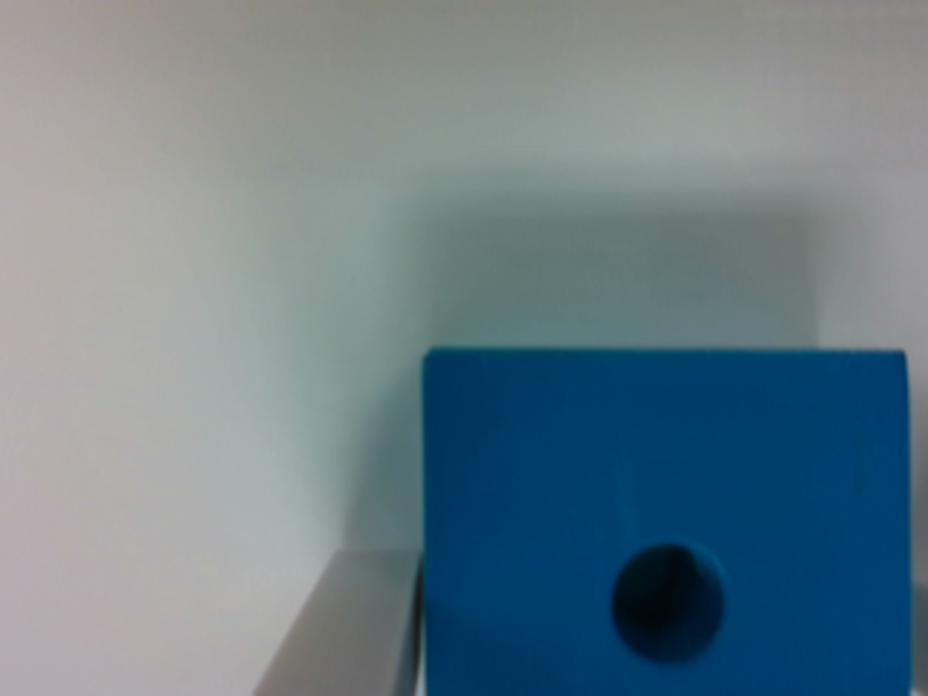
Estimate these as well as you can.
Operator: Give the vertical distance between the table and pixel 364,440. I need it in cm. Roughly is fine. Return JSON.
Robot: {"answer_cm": 0}
